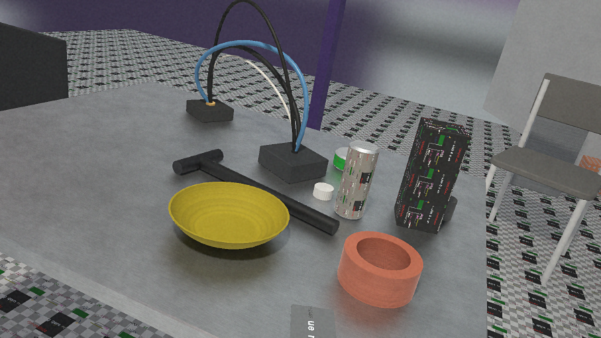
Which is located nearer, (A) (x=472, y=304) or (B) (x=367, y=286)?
(B) (x=367, y=286)

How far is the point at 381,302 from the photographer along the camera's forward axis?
56.1cm

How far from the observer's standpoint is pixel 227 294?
53.6 cm

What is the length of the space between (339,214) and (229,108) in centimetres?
50.6

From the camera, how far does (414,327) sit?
0.54m

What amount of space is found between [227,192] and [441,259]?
0.37 m

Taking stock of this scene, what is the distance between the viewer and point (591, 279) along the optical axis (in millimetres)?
2067

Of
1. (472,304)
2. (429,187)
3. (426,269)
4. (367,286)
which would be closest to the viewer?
(367,286)

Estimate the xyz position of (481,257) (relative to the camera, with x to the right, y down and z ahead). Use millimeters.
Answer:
(303, 149, 725)

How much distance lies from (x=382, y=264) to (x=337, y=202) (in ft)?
0.52

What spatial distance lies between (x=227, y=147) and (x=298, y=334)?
0.56 meters

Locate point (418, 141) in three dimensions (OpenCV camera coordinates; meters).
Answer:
(0.202, -0.048, 0.742)

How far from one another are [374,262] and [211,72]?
0.66 m

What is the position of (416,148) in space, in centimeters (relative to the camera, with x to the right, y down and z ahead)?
(19.9, -3.5, 74.6)

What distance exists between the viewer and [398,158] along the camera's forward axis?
3.622ft

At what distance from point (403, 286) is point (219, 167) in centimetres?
41.4

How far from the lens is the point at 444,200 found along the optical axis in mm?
746

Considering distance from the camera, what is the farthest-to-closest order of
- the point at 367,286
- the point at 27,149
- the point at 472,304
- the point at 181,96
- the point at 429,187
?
the point at 181,96, the point at 27,149, the point at 429,187, the point at 472,304, the point at 367,286

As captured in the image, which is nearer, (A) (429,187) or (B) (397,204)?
(A) (429,187)

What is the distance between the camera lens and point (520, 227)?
2.47m

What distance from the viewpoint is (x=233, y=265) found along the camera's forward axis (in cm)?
59.2

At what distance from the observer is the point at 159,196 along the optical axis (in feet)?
2.38

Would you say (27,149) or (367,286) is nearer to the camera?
(367,286)
